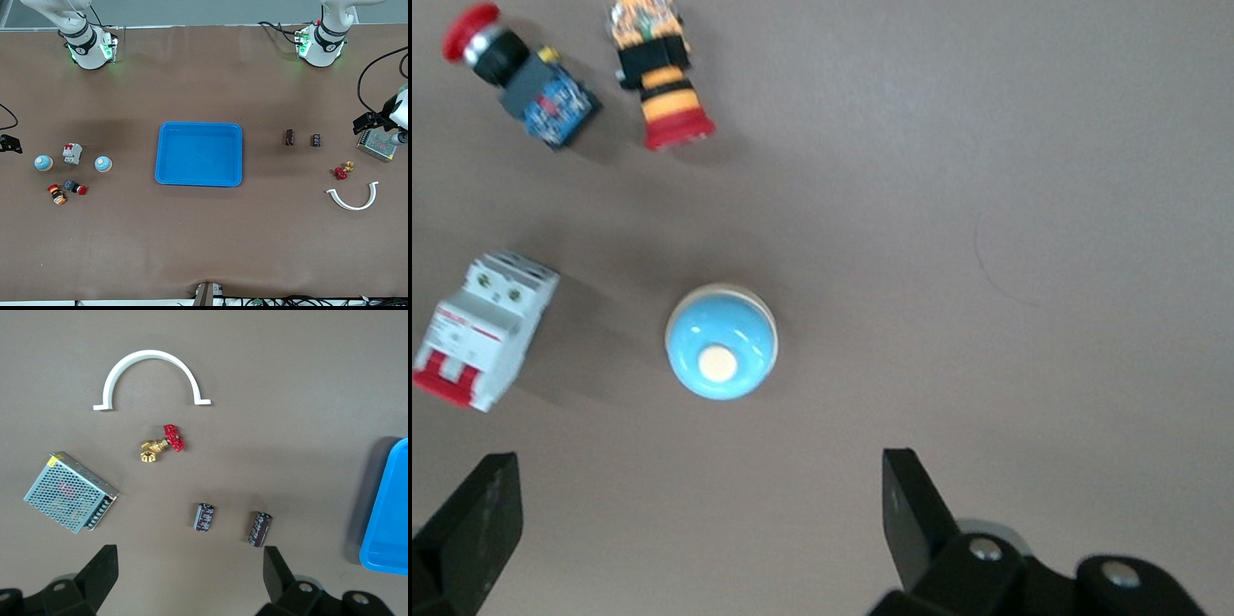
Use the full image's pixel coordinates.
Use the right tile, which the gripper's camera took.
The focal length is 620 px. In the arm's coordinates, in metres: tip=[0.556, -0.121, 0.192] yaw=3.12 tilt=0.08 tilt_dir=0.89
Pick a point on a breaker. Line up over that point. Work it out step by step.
Breaker: pixel (479, 328)
Spot straight below the gripper: (734, 284)
Gap right in the image ≈ -0.123 m
Gap up in the image ≈ -0.009 m
Image right, in the arm's axes = (cos(yaw), sin(yaw)) = (cos(3.12), sin(3.12)) = (-1.000, 0.022)
Image up, in the arm's axes = (-sin(yaw), cos(yaw)) = (-0.022, -1.000)
Move = gap right × image right + gap up × image up = -0.123 × (-1.000, 0.022) + (-0.009) × (-0.022, -1.000) = (0.123, 0.006) m
New position = tip + move = (0.556, -0.121) + (0.123, 0.006) = (0.679, -0.115) m
Distance to move = √(0.123² + 0.006²) = 0.123 m
Already lined up (within 0.02 m)? 0.123 ≥ 0.02, so no
